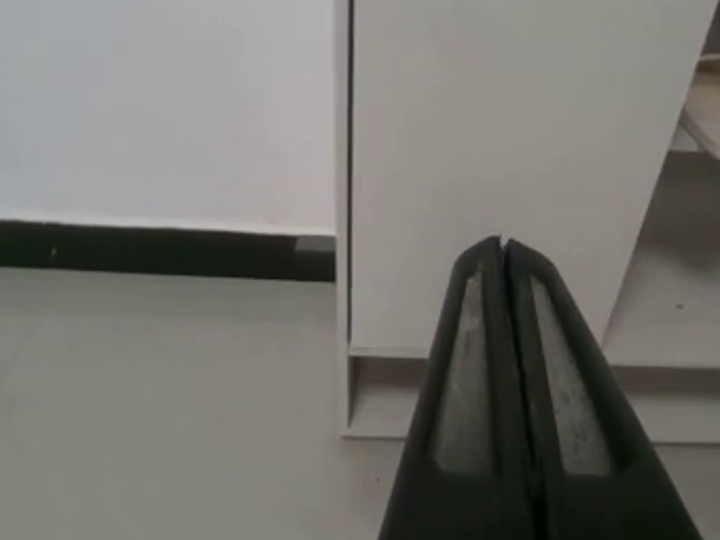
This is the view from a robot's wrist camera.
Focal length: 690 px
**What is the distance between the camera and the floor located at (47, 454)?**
25.8in

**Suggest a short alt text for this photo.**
Closed gripper facing a pale cabinet

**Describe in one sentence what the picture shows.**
A dark two-fingered gripper points toward a light-coloured cabinet with a partly open door, beside a white wall with a dark baseboard and a grey floor.

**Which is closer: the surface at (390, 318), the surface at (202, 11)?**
The surface at (390, 318)

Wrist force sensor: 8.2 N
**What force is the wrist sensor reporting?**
The wrist sensor is reporting 8.2 N.

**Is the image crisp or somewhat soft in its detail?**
The image is somewhat soft, with little fine detail.

